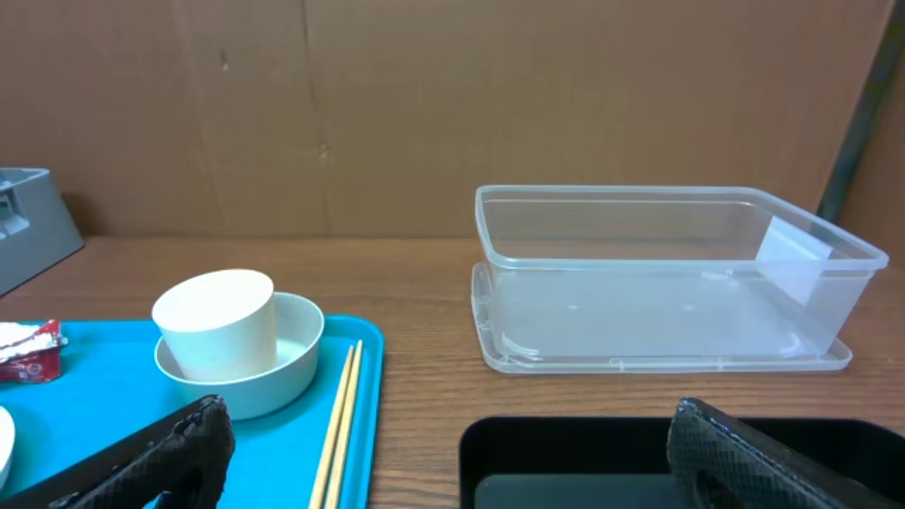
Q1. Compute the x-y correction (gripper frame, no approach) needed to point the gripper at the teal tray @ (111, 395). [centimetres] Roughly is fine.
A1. 27 centimetres left; 18 centimetres down

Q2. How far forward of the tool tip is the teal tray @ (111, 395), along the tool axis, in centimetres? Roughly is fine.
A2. About 20 centimetres

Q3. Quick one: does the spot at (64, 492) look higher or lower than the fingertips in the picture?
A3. Lower

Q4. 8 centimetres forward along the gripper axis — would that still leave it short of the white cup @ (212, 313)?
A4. Yes

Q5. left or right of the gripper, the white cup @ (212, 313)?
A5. Left

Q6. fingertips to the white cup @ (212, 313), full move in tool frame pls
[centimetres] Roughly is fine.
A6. 16 centimetres left; 10 centimetres down; 19 centimetres forward

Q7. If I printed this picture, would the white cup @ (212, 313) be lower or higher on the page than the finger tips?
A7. Higher

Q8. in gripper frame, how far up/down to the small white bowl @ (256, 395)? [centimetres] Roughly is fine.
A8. 15 centimetres down

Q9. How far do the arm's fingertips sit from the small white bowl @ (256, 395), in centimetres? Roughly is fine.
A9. About 27 centimetres

